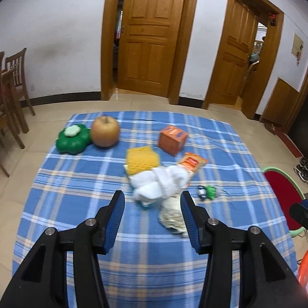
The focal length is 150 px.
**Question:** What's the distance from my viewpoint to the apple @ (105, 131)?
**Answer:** about 0.284 meters

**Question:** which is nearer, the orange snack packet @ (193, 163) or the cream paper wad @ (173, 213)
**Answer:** the cream paper wad

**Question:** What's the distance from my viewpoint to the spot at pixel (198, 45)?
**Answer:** about 1.265 meters

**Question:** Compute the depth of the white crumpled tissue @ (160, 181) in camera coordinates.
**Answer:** about 0.202 meters

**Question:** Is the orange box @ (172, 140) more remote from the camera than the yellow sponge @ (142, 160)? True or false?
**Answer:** true

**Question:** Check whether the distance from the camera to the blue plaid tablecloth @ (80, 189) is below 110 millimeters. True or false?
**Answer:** false

